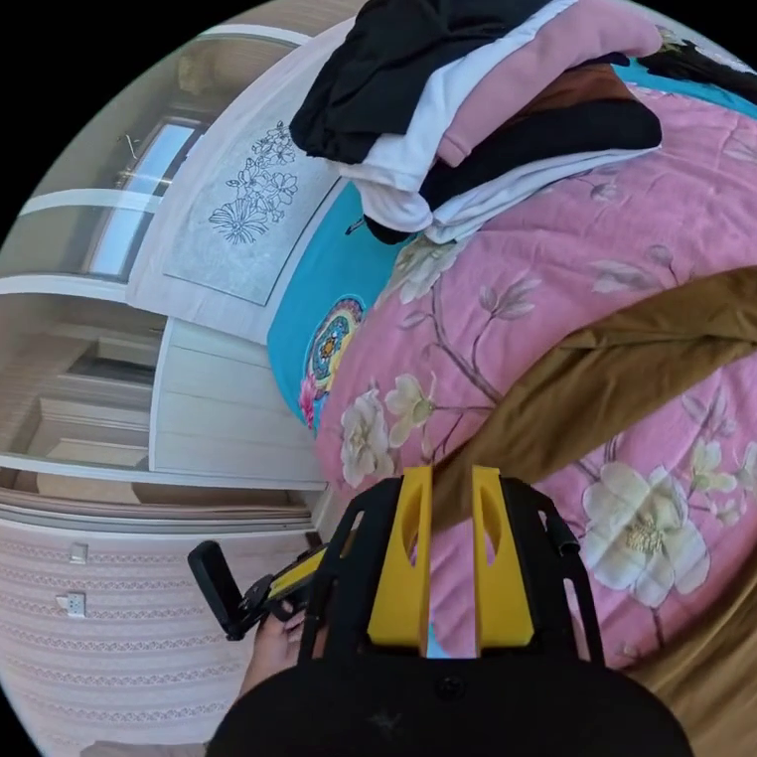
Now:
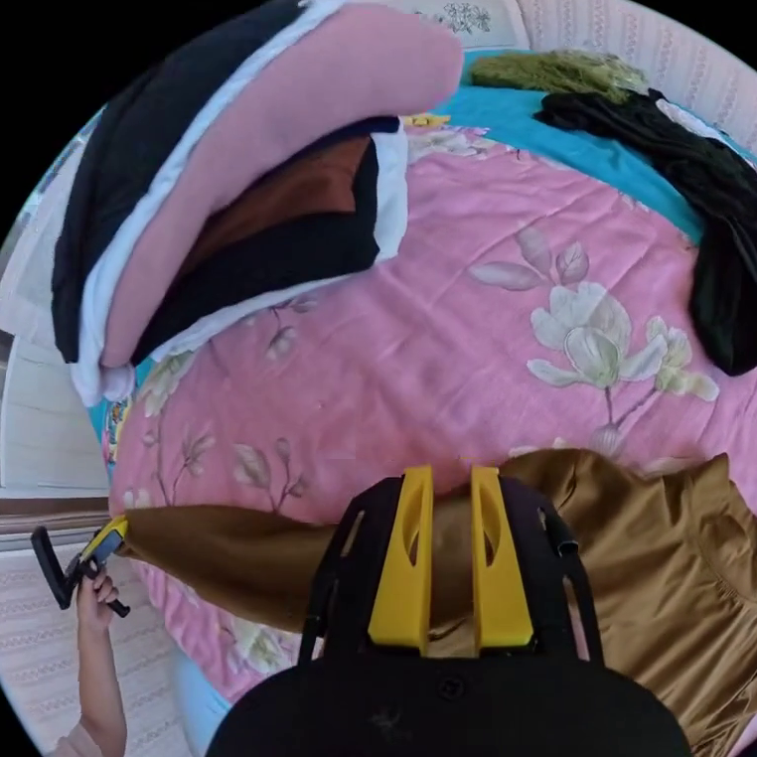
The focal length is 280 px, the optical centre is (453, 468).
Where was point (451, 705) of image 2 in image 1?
on the gripper
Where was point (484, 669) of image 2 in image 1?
on the gripper
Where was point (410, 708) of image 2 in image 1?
on the gripper
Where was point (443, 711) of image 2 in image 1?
on the gripper
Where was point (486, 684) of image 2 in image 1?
on the gripper
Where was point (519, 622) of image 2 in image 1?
on the gripper
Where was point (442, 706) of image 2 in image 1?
on the gripper
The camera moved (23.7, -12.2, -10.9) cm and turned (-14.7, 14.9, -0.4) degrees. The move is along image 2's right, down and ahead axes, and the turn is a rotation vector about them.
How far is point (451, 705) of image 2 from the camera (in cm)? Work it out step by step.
Match in image 1: it moves with the camera, so can't triangulate
Depth by eye ≈ 4.1 cm
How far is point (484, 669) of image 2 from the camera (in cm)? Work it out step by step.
Match in image 1: it moves with the camera, so can't triangulate
Depth by eye ≈ 4.7 cm
